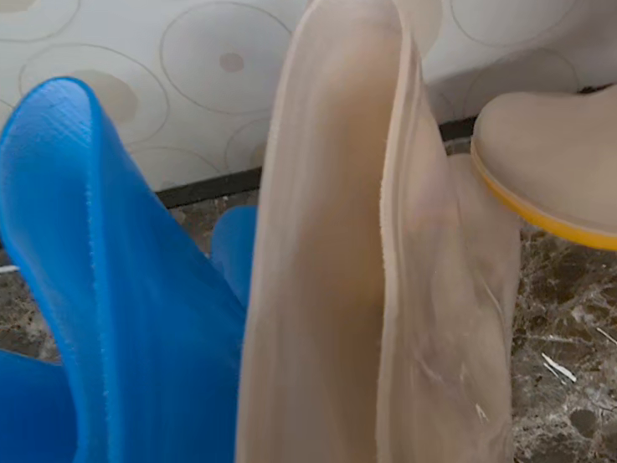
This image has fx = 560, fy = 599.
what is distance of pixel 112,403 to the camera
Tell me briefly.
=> Its depth is about 138 millimetres.
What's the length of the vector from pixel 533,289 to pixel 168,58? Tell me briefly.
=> Straight line: 314 millimetres.
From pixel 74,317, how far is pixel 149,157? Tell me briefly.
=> Estimated: 386 millimetres.
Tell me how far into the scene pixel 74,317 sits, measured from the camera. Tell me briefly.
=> Maybe 159 millimetres.
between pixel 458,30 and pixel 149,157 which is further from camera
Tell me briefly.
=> The more distant is pixel 149,157.
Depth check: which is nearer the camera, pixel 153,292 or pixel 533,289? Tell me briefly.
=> Closer: pixel 153,292
